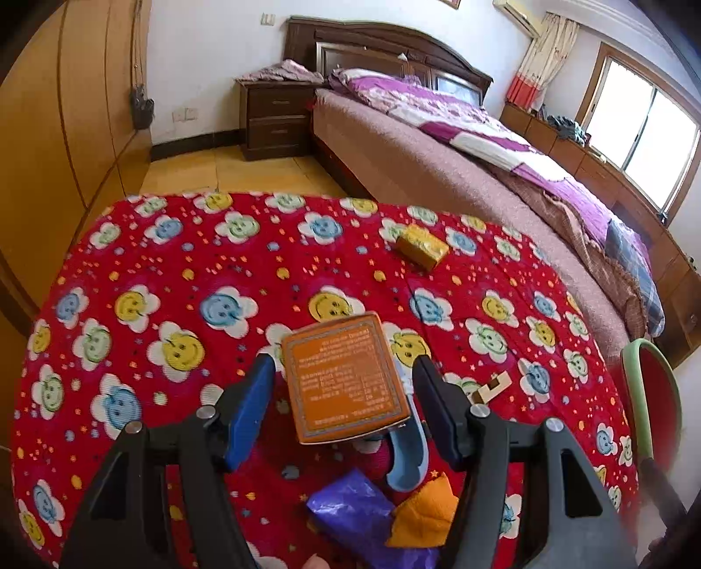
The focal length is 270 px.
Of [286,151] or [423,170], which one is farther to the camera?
[286,151]

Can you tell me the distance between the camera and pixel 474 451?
0.060 meters

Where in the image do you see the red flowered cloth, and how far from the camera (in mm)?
(153, 245), 187 mm

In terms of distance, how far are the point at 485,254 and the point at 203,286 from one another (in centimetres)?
26.6

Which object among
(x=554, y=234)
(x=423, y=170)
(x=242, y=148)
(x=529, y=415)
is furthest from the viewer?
(x=242, y=148)

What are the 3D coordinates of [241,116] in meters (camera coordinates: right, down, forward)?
(-0.660, -1.083, 1.341)

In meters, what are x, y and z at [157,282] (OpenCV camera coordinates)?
(-0.141, -0.005, 0.165)

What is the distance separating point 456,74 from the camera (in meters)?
1.729

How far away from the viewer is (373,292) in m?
0.197

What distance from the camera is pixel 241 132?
1412 millimetres

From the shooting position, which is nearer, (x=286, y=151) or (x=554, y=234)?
(x=554, y=234)

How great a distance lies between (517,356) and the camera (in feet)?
0.586

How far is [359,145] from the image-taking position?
1.068 metres

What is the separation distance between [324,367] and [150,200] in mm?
269

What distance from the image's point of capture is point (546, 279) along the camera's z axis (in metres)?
0.258

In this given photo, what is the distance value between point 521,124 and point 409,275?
3.371 m

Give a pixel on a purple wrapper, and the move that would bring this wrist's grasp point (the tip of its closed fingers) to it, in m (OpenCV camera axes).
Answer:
(350, 510), offset (0.002, 0.061, -0.043)

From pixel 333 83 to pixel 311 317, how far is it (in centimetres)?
169.6

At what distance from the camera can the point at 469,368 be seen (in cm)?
16.8

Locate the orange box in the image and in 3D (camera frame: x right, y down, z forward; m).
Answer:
(346, 378), at (0.000, 0.035, 0.100)

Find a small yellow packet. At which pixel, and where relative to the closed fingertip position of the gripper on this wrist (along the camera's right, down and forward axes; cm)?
(423, 246), offset (6.4, -7.1, 8.9)
